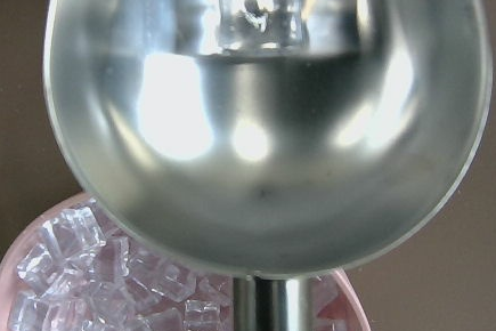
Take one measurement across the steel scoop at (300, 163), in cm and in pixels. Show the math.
Real size ≈ 9.8 cm
Endpoints: (68, 163), (469, 163)
Size in the image = 469 - 68 = 401 px
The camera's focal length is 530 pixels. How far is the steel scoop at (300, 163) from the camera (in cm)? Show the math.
Distance = focal length × real size / size in the image = 530 × 9.8 / 401 = 13.0 cm
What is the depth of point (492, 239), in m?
0.312
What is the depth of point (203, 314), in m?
0.307
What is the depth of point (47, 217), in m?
0.252
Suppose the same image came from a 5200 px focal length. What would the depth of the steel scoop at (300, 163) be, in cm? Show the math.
Distance = focal length × real size / size in the image = 5200 × 9.8 / 401 = 127.1 cm
